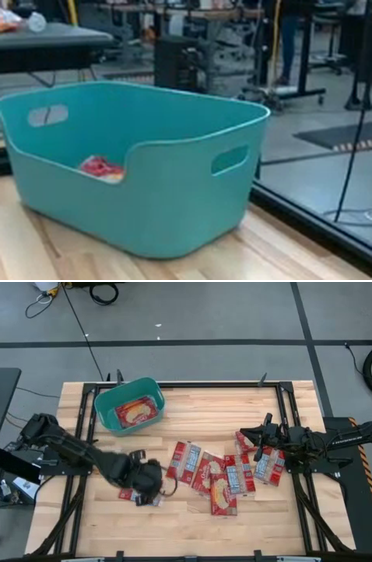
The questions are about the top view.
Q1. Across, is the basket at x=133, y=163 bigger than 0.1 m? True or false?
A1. True.

